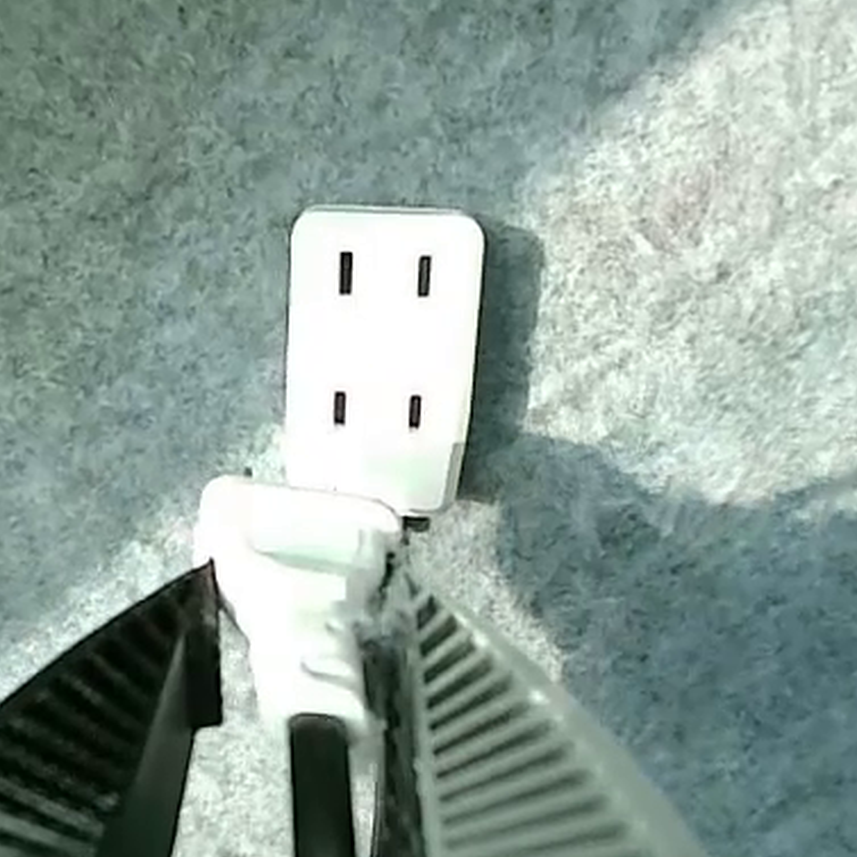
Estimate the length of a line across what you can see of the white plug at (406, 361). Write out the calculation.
True size ~ 3.0 cm
Endpoints: (286, 356), (474, 364)
Size in the image = sqrt((474 - 286)**2 + (364 - 356)**2) = 188 px
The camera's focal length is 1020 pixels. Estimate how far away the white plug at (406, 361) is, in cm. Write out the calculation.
Distance from the camera = focal length * true size / size in the image = 1020 * 3.0 / 188 = 16.3 cm
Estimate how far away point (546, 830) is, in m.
0.086
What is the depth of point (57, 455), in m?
0.193
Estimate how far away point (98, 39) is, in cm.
17.4
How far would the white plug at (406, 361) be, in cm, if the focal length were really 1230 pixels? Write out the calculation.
Distance from the camera = focal length * true size / size in the image = 1230 * 3.0 / 188 = 19.6 cm
